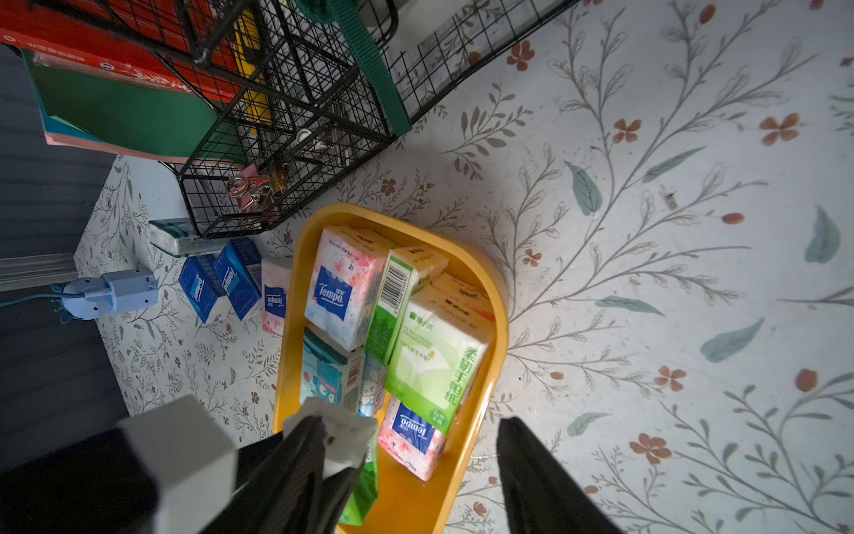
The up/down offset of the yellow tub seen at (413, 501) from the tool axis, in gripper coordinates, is 20 centimetres down.
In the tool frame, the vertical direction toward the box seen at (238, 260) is down.
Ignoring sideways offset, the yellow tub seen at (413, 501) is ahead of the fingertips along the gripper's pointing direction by 8 centimetres.
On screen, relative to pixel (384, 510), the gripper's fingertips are higher.
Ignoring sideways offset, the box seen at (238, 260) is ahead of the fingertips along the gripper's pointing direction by 24 centimetres.
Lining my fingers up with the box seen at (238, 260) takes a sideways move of 20 centimetres left.
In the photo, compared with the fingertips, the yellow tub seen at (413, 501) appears lower.
